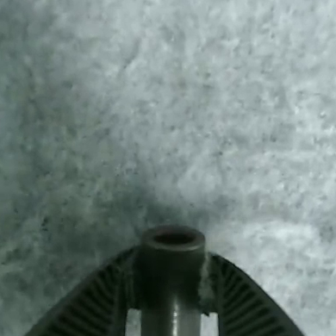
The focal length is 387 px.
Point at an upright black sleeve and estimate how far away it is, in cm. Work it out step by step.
Location: (171, 300)
Edge pixels: (128, 297), (212, 287)
Span in pixels = √((212 − 128)² + (297 − 287)²) = 85 px
True span ≈ 2.3 cm
Distance from the camera = focal length × true span / span in pixels = 387 × 2.3 / 85 = 10.5 cm
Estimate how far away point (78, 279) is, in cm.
12.8
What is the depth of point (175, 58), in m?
0.132
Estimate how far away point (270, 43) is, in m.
0.131
